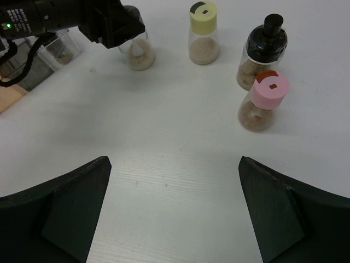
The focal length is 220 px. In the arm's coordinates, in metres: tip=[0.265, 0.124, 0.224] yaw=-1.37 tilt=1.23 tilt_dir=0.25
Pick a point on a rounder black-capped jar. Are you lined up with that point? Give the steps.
Rounder black-capped jar: at (262, 52)
Going straight down, the gripper lands at: (192, 193)
Error right in the image: about 0.116 m
Error up in the image: about 0.191 m
Image right, in the arm's axes = (cos(yaw), sin(yaw)) = (cos(-1.37), sin(-1.37)) = (0.199, -0.980)
Image up, in the arm's axes = (-sin(yaw), cos(yaw)) = (0.980, 0.199)
Move = error right * image right + error up * image up = 0.116 * (0.199, -0.980) + 0.191 * (0.980, 0.199) = (0.210, -0.076) m
Target = tip + move = (0.265, 0.124) + (0.210, -0.076) = (0.475, 0.048) m
Length of the move = sqrt(0.210^2 + (-0.076)^2) = 0.223 m
Lined up (within 0.02 m)? 0.223 >= 0.02, so no
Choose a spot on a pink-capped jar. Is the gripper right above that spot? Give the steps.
Pink-capped jar: at (262, 101)
Going straight down, the gripper lands at: (192, 193)
Error right in the image: about 0.106 m
Error up in the image: about 0.112 m
Image right, in the arm's axes = (cos(yaw), sin(yaw)) = (cos(-1.37), sin(-1.37)) = (0.199, -0.980)
Image up, in the arm's axes = (-sin(yaw), cos(yaw)) = (0.980, 0.199)
Move = error right * image right + error up * image up = 0.106 * (0.199, -0.980) + 0.112 * (0.980, 0.199) = (0.131, -0.082) m
Target = tip + move = (0.265, 0.124) + (0.131, -0.082) = (0.396, 0.042) m
Length of the move = sqrt(0.131^2 + (-0.082)^2) = 0.155 m
Lined up (within 0.02 m)? 0.155 >= 0.02, so no
